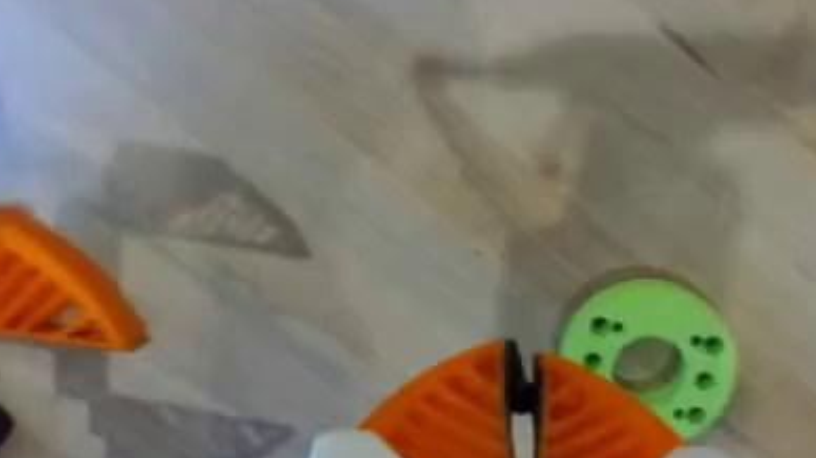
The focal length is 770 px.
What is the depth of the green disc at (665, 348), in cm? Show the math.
Actual span ~ 9.1 cm
Edge pixels: (589, 296), (731, 393)
Span in the image = sqrt((731 - 589)**2 + (393 - 296)**2) = 172 px
Depth = focal length * actual span / span in the image = 770 * 9.1 / 172 = 40.7 cm
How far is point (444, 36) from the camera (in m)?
0.36
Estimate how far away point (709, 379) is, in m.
0.40
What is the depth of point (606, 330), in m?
0.39
